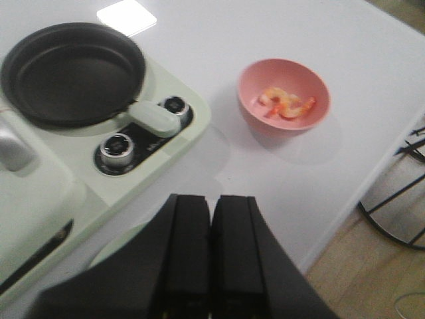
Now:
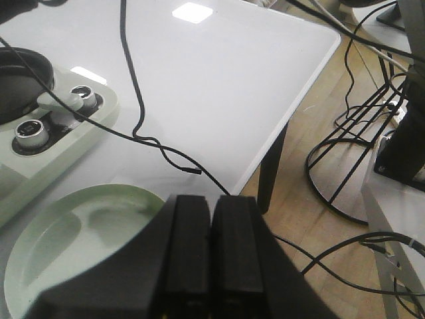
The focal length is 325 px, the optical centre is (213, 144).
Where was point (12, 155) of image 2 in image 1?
[93, 172]
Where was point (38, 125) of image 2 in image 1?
[127, 142]
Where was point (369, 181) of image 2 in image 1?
out of view
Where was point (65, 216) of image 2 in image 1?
hidden
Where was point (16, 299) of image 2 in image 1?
out of view
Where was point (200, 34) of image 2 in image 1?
[299, 32]
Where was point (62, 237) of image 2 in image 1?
hidden
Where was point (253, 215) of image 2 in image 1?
on the gripper
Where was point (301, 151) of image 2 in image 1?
hidden
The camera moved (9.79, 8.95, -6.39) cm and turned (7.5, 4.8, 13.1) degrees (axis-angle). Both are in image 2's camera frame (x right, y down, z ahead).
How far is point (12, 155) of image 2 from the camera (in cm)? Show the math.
Match in image 1: (93, 172)
Lens distortion: small
Corrected for the turn = (93, 172) rotated by (-7.5, -4.8, -13.1) degrees = (73, 249)
Shift in y = 249 - 155 = 94 px
Pixels from centre = 249 - 144 = 105 px
Depth = (focal length × move down - pixels from centre × move ahead) / shift = (325 × 8.95 - 105 × (-6.39)) / 94 = (2908.75 - (-670.95)) / 94 = 3579.7 / 94 = 38.1 cm
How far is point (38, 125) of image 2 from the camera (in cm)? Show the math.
Match in image 1: (127, 142)
Lens distortion: small
Corrected for the turn = (127, 142) rotated by (-7.5, -4.8, -13.1) degrees = (103, 209)
Shift in y = 209 - 125 = 84 px
Pixels from centre = 209 - 144 = 65 px
Depth = (focal length × move down - pixels from centre × move ahead) / shift = (325 × 8.95 - 65 × (-6.39)) / 84 = (2908.75 - (-415.35)) / 84 = 3324.1 / 84 = 39.6 cm
